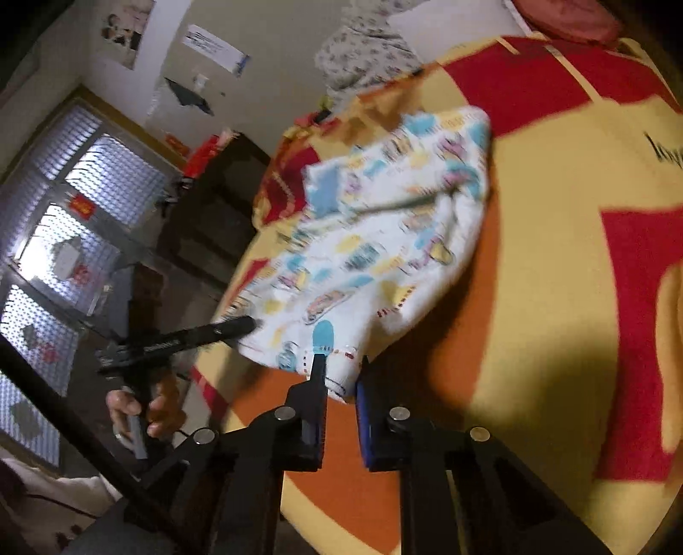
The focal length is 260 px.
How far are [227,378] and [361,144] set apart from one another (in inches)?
14.72

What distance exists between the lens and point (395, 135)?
24.1 centimetres

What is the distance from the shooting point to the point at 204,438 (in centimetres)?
6.5

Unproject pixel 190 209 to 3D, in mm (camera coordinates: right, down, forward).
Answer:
(-922, -535, 1417)

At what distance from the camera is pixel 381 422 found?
0.078 metres

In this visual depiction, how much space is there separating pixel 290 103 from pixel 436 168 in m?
1.524

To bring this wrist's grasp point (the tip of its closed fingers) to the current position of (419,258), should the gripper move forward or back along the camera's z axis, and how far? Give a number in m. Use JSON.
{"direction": "forward", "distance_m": 0.041}

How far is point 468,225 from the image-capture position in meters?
0.162

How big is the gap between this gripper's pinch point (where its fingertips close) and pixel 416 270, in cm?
7.9

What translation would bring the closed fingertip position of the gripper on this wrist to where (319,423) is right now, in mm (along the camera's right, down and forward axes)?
(-7, 7, -49)

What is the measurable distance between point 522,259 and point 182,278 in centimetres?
241.8

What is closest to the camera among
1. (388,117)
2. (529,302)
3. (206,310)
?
(529,302)

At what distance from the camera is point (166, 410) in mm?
205

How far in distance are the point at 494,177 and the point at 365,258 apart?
0.137 meters

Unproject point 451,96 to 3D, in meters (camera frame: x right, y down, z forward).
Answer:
(0.125, -0.214, 0.204)

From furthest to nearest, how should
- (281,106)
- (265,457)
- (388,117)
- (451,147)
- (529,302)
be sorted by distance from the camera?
(281,106), (388,117), (451,147), (529,302), (265,457)

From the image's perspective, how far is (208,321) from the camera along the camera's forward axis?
2243mm

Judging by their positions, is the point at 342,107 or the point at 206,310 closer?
the point at 342,107

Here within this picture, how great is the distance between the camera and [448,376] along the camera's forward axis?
13.9 cm

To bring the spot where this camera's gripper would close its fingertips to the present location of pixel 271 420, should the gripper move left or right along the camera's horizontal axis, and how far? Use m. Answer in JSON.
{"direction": "left", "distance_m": 0.022}

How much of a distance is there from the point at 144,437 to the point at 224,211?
245.0 cm

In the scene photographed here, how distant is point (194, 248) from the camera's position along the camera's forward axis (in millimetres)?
2070

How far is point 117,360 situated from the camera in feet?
0.565

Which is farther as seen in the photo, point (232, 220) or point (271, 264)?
point (232, 220)

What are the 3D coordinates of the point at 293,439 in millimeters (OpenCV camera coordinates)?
(-13, 46, 74)

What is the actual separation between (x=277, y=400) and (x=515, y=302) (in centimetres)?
21.8

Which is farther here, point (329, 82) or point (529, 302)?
point (329, 82)
